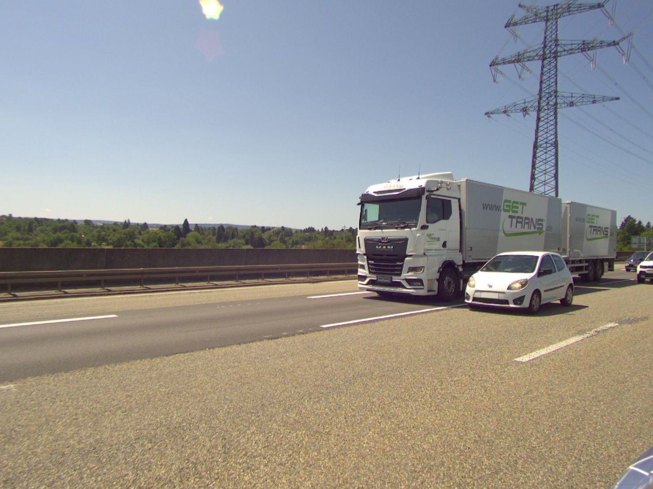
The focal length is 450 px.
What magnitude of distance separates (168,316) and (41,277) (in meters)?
5.87

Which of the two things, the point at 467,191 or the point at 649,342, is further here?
the point at 467,191

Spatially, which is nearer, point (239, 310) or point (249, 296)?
point (239, 310)

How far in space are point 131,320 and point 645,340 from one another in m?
9.37

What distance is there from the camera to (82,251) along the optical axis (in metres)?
14.4

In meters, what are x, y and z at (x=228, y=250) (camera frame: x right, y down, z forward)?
(-4.14, 0.27, 18.53)

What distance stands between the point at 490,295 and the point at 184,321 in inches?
285

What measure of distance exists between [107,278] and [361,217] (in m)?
8.38

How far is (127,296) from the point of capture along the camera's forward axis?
13.1 meters

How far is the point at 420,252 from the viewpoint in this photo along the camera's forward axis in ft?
41.4

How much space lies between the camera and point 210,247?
58.6ft

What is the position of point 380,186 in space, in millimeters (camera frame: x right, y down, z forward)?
(1630, -1702, 13913)

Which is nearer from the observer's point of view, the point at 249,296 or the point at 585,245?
the point at 249,296

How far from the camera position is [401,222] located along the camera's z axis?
1298 centimetres

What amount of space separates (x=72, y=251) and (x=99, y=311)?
17.3 ft

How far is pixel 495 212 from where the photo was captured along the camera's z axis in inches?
607

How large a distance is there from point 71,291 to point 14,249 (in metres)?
2.17

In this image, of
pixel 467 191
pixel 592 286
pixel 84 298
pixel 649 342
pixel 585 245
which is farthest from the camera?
pixel 585 245

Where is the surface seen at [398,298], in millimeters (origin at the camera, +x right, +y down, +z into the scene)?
(2131, 1563, 13473)

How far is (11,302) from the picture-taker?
11235 mm

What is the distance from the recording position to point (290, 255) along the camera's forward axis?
69.0ft

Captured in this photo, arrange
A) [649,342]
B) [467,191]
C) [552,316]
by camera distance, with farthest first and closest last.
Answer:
[467,191] → [552,316] → [649,342]

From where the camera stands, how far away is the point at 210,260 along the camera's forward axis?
58.7 feet
